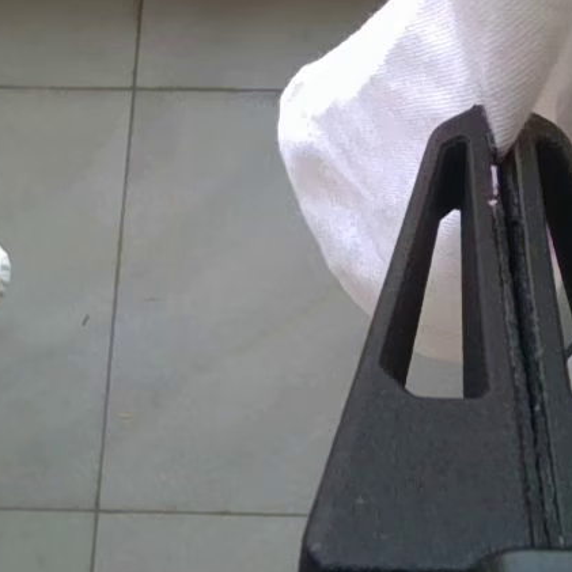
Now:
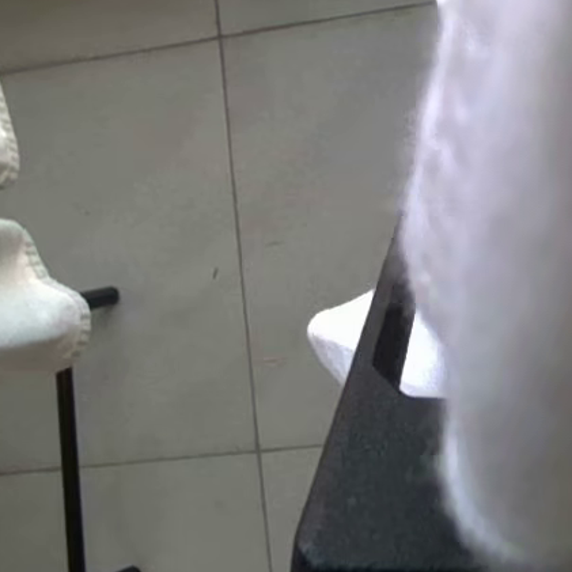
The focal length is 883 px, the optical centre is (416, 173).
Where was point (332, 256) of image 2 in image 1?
[208, 321]
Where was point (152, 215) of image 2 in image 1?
[31, 252]
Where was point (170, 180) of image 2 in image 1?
[56, 219]
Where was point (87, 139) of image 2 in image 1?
out of view
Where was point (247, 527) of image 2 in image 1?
out of view
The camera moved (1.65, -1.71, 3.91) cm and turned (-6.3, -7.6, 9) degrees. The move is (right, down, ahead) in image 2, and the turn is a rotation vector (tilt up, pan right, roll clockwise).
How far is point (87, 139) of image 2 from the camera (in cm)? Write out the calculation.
Same point in image 1: out of view, so can't triangulate
Estimated depth ≈ 124.2 cm
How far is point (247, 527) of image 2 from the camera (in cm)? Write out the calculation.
Same point in image 1: out of view, so can't triangulate
Estimated depth ≈ 115.6 cm
